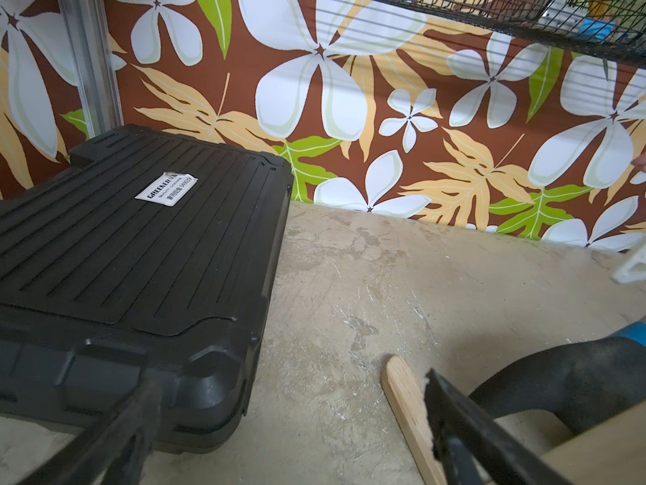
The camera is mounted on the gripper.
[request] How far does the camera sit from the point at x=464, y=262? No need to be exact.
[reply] The point at x=464, y=262 sits about 454 mm away.
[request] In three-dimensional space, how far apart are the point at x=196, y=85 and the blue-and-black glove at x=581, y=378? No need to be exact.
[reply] Close to 525 mm.
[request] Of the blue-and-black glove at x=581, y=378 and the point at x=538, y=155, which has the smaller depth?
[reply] It looks like the blue-and-black glove at x=581, y=378 is nearer.
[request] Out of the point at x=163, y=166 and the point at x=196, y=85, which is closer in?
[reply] That would be the point at x=163, y=166.
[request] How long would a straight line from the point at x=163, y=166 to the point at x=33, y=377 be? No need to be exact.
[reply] 244 mm
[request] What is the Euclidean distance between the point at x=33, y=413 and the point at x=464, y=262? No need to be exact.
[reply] ~499 mm
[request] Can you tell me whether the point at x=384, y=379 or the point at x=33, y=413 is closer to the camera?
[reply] Looks like the point at x=33, y=413.
